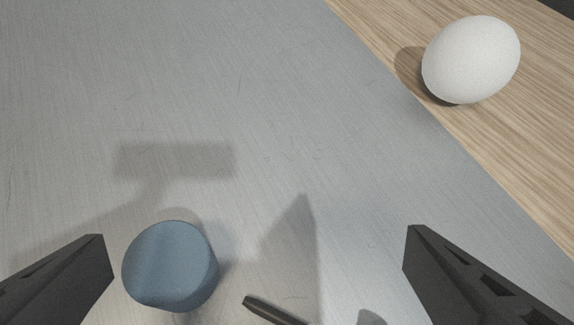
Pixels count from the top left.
Determine the distance from the ball seen at (470, 59) to the cylinder seen at (170, 267). Don't use digits. Answer: Two hundred thirty millimetres.
Determine the distance from the plug seen at (269, 312) to the spot at (554, 248). Don't use digits. Answer: One hundred ninety-two millimetres.
Determine the distance from the spot at (86, 204) to the spot at (200, 106). Don't use digits. Answer: One hundred one millimetres.
Determine the distance from the spot at (558, 17) to the spot at (396, 99). Don't use digits. Answer: Two hundred eighty-eight millimetres.
Determine the distance from the spot at (433, 209) to the spot at (126, 50). Don't use digits. Answer: Two hundred seventy-nine millimetres.
Is the ball seen at (470, 59) nearer to the camera than the cylinder seen at (170, 267), or the other way round? Answer: The cylinder.
Find the depth of the spot at (396, 99). Don't use digits. Answer: Two hundred forty-seven millimetres.
